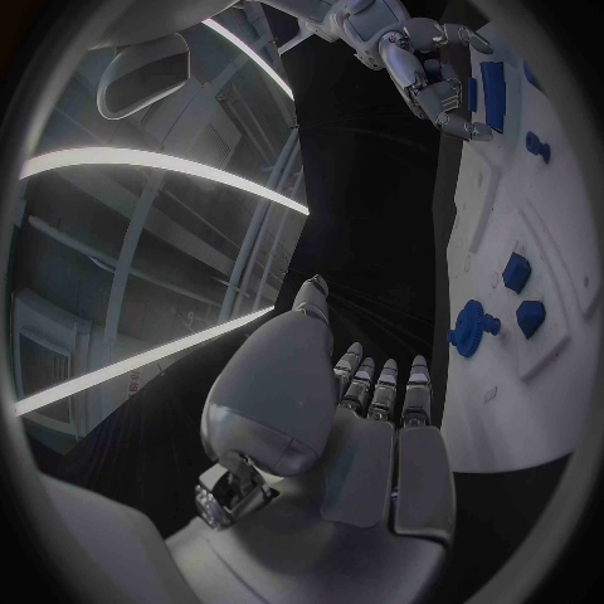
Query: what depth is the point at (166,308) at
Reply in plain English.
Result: Seen from the camera, the point at (166,308) lies at a depth of 70.5 inches.
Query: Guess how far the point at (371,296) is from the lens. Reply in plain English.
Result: From where the picture was taken, the point at (371,296) is about 42.6 inches away.
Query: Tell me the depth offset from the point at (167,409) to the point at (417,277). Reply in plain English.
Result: From the viewpoint, the point at (417,277) is farther than the point at (167,409) by approximately 15.8 inches.
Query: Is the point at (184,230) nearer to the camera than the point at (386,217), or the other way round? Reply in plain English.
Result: Measured from the camera, the closer of the point at (386,217) and the point at (184,230) is the point at (386,217).
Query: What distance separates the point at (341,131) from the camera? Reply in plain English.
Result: The point at (341,131) is at a depth of 40.1 inches.
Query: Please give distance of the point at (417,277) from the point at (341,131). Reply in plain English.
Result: The straight-line distance between the point at (417,277) and the point at (341,131) is 40.0 inches.
